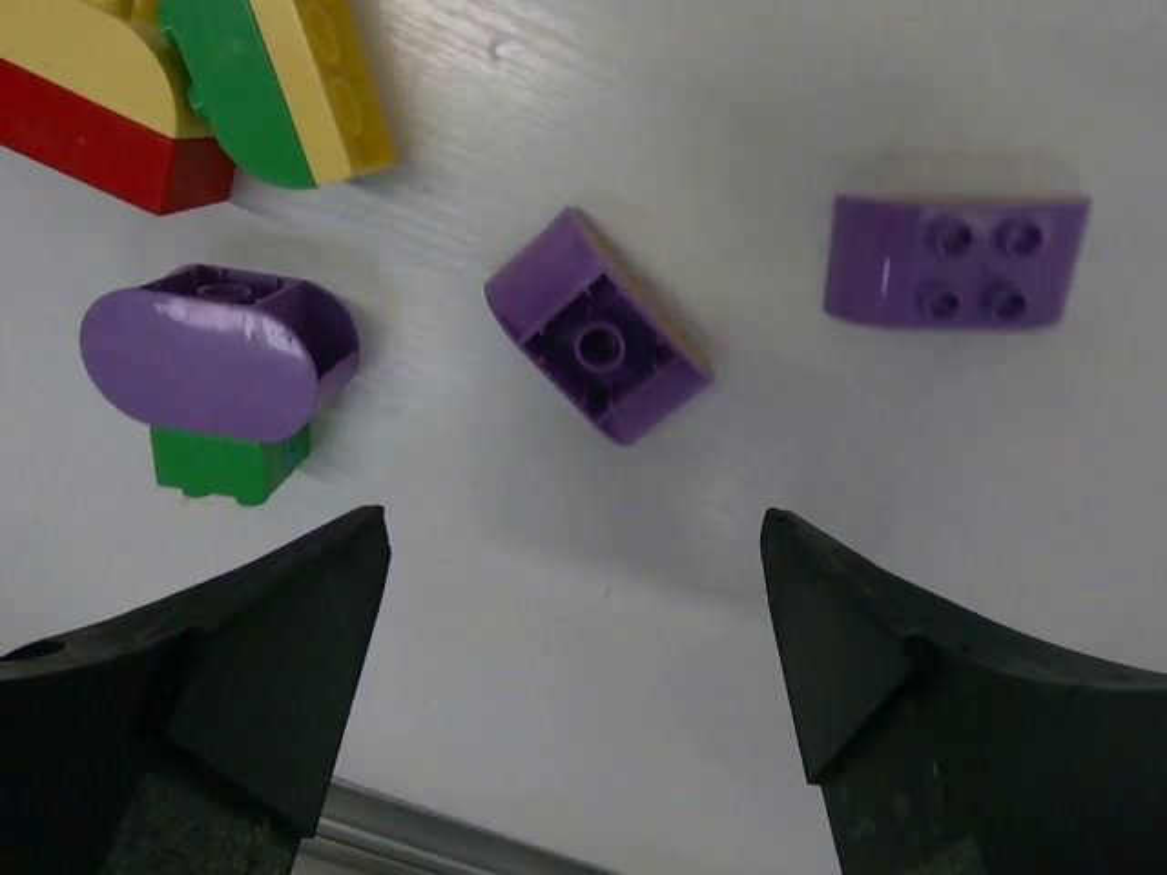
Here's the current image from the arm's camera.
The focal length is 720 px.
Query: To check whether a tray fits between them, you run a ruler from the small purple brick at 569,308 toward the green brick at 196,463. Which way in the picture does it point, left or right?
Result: left
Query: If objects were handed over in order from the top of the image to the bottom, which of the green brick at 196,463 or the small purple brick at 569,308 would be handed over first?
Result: the small purple brick
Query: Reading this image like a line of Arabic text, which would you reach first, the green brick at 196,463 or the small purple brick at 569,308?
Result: the small purple brick
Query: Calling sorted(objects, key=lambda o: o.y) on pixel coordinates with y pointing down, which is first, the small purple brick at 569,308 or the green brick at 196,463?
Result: the small purple brick
